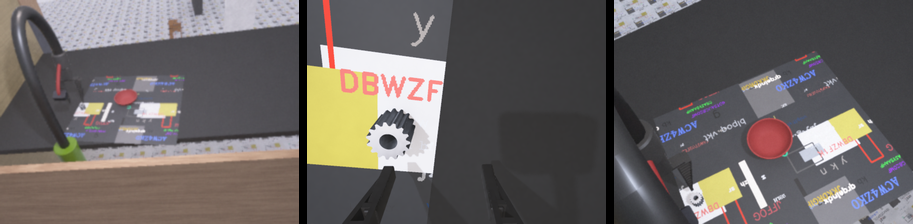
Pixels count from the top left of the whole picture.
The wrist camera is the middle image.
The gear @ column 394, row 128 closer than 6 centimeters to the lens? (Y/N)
N.

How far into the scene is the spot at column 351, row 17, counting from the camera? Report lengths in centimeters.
10.9 centimeters.

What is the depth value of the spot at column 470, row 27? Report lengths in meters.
0.114 meters.

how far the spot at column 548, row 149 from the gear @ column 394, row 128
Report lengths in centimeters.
11.4 centimeters.

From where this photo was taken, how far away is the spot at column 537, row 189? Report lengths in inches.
6.5 inches.

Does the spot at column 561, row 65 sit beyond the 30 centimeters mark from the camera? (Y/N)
N.

